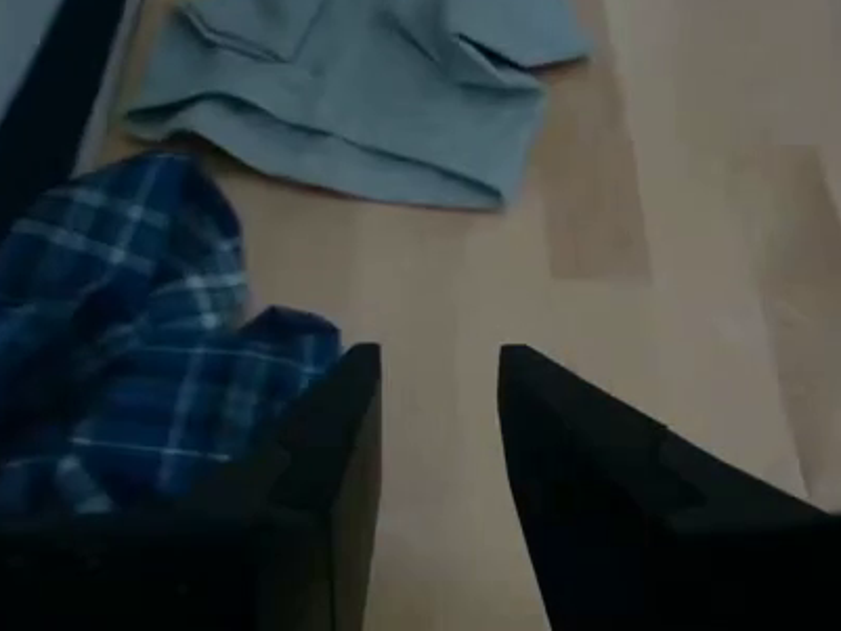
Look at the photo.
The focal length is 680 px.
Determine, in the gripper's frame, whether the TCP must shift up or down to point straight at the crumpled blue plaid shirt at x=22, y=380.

Move the gripper down.

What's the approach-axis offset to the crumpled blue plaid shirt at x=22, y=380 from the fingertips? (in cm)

Roughly 9 centimetres ahead of the tips.

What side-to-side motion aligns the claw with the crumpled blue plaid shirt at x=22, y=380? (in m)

Best guess: 0.12 metres to the left.

